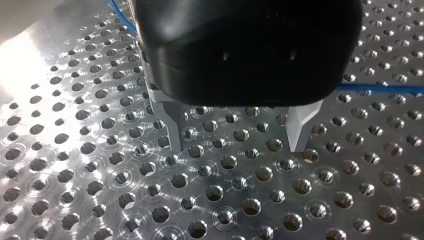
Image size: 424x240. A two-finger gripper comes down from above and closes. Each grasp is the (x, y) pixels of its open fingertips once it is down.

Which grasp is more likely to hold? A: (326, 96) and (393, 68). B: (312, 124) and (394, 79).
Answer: B

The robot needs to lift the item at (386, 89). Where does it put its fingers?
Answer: [[329, 76], [416, 130]]

